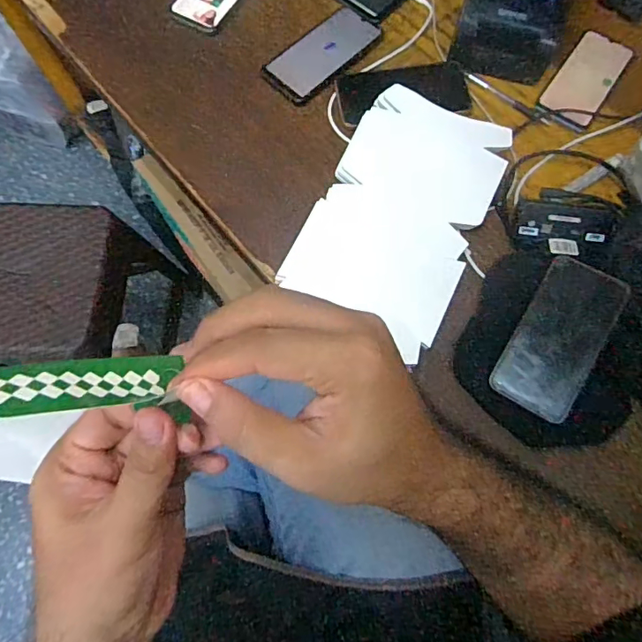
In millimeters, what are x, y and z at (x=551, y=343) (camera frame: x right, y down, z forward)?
(233, 21, 502)

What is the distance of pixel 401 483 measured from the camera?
9.96 inches

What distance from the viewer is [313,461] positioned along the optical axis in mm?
237

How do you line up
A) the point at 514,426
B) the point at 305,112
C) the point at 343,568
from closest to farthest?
the point at 343,568 → the point at 514,426 → the point at 305,112

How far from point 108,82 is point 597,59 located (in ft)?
2.115

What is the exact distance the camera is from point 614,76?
617 millimetres

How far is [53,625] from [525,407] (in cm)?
41.5

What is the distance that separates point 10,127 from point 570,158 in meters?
1.557

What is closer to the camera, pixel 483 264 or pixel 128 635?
pixel 128 635

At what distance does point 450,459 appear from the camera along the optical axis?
26.9cm

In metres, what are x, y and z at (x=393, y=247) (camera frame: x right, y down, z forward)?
(0.083, -0.084, 0.556)

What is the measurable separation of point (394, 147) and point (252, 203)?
185 millimetres

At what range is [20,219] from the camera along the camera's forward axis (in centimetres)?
90.2

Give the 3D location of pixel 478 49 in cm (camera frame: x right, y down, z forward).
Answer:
(20.2, -34.8, 60.3)

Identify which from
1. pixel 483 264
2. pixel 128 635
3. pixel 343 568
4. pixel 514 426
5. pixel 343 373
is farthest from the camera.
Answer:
pixel 483 264

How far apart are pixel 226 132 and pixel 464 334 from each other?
1.273ft

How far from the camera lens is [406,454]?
24.6 centimetres

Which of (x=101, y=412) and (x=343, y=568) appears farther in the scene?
(x=343, y=568)

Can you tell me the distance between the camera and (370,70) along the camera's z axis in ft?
2.106

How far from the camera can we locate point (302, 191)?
1.910 ft

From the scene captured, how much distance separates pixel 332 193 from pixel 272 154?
0.327ft

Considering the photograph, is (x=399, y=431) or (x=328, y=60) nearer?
(x=399, y=431)

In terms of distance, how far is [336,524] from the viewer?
43.7 centimetres
